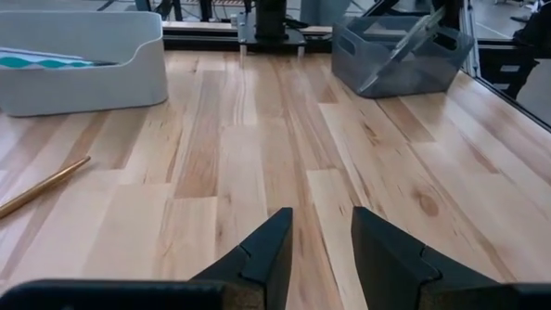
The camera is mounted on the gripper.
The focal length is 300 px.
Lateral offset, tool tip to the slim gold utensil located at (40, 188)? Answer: Maybe 23.8cm left.
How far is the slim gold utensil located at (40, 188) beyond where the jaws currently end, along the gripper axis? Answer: Around 14.3cm to go.
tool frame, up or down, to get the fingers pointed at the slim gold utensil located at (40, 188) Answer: It's down.
